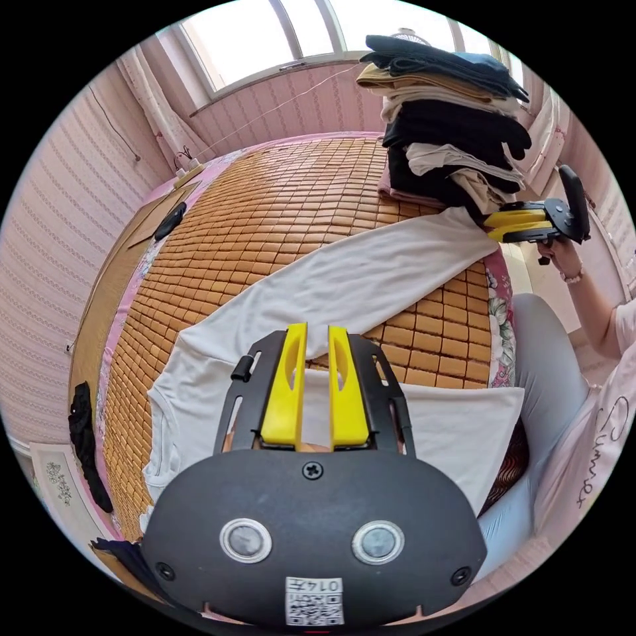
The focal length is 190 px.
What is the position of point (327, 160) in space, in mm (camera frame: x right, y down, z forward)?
(25, -527, 462)

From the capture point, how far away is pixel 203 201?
1.800 feet

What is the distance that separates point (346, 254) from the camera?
12.29 inches

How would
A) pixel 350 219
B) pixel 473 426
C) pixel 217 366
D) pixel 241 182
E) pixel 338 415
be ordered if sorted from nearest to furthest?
pixel 338 415 → pixel 473 426 → pixel 217 366 → pixel 350 219 → pixel 241 182

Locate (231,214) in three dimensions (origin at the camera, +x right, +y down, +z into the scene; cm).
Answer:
(-25.4, -31.5, 44.7)

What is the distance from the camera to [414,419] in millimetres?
213

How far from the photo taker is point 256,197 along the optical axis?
1.477 feet

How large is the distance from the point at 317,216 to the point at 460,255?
0.987 feet

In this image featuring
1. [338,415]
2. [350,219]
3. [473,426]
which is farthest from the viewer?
[350,219]

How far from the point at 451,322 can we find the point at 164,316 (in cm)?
61.2

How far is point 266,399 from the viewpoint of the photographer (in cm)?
7.3

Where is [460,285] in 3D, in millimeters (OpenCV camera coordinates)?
(237, -66, 260)

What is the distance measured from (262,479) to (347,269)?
0.299 metres

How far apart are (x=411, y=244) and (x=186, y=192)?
105.9 centimetres

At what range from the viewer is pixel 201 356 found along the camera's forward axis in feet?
0.987

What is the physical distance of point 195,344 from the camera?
0.306 meters

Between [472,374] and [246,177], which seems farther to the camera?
[246,177]

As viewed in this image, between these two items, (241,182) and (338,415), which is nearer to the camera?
(338,415)

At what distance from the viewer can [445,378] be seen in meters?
0.222

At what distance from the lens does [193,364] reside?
30.4 cm

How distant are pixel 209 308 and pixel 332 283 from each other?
259mm

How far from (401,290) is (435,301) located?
61mm

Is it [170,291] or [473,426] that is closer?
[473,426]
